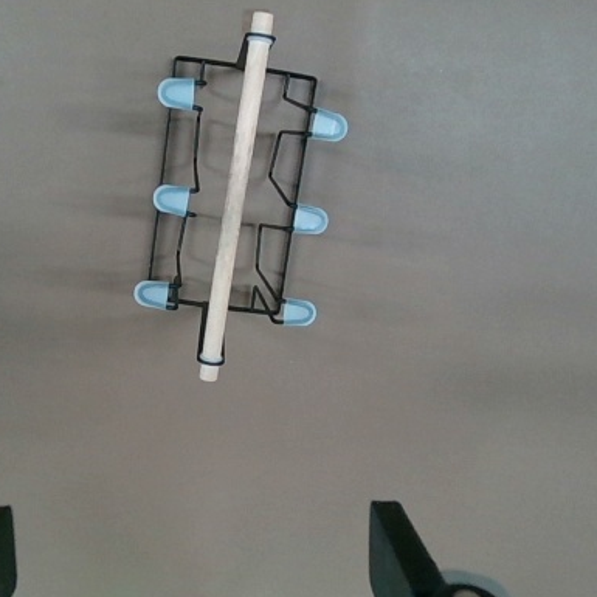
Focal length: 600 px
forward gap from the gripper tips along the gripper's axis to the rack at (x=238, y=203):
0.304 m
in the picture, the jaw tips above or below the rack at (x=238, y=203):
Below
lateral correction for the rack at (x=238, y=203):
Right
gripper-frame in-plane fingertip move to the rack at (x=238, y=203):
Right 0.014 m, then up 0.099 m
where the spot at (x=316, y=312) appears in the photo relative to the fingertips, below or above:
Above
